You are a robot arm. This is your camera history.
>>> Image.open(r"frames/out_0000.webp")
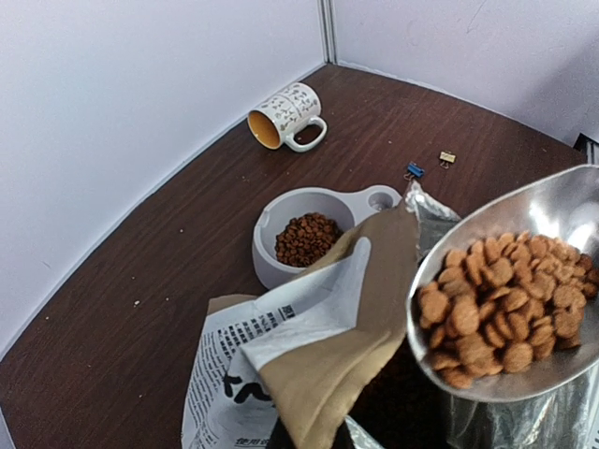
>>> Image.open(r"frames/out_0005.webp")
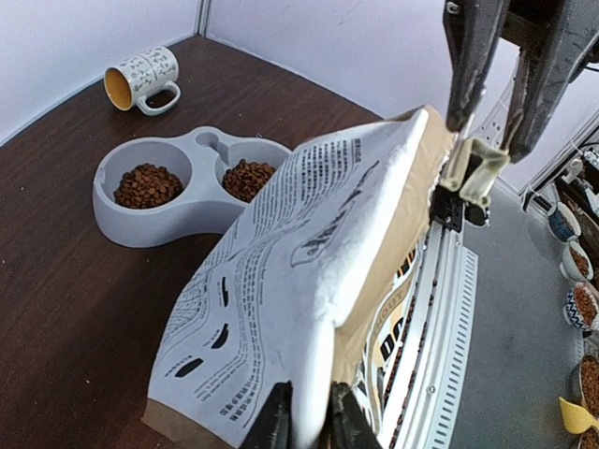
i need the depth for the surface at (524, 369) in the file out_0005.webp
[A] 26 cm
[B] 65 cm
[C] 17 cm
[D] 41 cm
[D]

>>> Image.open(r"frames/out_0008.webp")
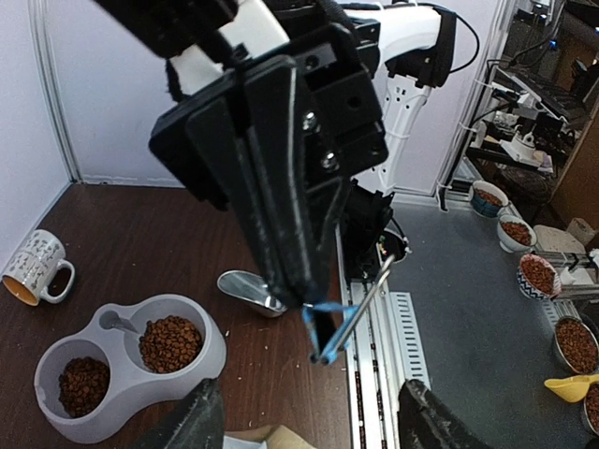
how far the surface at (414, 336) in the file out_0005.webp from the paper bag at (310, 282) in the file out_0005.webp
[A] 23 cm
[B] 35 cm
[B]

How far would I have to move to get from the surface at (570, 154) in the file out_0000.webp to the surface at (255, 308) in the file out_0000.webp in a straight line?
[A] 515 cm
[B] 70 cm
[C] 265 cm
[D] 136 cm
[B]

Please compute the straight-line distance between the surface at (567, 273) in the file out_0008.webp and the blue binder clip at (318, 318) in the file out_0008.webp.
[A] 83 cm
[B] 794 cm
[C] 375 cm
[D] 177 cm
[A]

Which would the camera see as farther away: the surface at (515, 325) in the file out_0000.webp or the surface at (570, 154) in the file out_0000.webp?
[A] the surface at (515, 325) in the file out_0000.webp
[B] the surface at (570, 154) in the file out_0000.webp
[B]

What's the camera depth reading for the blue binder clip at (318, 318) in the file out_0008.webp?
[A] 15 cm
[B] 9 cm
[B]

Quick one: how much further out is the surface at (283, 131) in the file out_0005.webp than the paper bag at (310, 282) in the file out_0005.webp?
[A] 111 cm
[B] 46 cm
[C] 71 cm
[B]

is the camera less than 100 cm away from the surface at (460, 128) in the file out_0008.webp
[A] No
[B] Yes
[B]

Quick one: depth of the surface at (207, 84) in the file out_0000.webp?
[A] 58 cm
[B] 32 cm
[A]

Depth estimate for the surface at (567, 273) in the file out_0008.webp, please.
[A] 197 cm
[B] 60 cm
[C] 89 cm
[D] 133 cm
[B]

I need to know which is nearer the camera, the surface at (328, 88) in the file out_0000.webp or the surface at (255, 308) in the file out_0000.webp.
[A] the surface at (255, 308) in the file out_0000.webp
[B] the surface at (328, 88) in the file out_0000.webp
[A]

